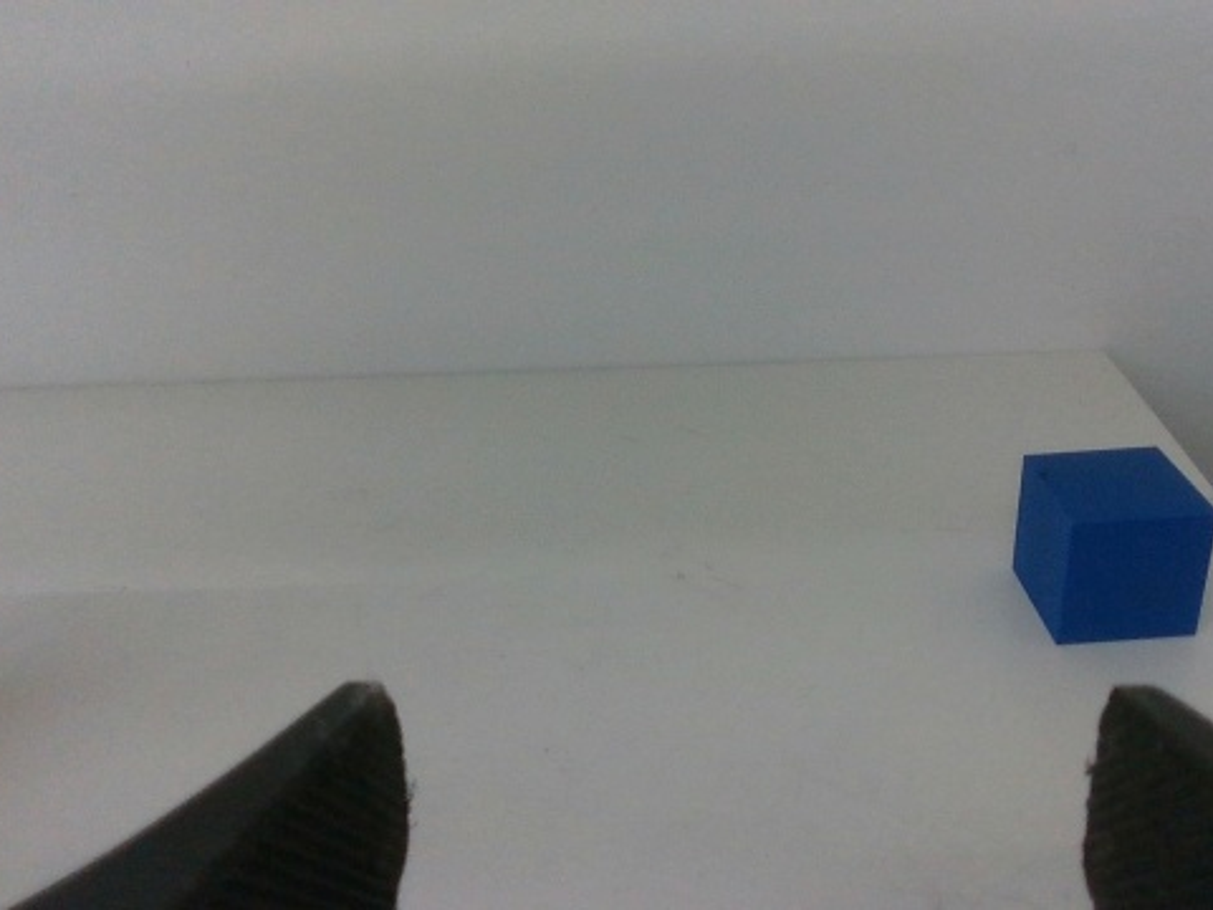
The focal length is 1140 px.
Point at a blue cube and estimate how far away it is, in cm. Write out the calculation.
Location: (1115, 542)
Edges: (1014, 546), (1211, 546)
Apparent span = 1211 - 1014 = 197 px
True span: about 6.9 cm
Depth = focal length * true span / apparent span = 1140 * 6.9 / 197 = 39.9 cm
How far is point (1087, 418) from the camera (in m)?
0.563
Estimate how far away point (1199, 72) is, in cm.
58.0
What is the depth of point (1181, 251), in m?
0.622
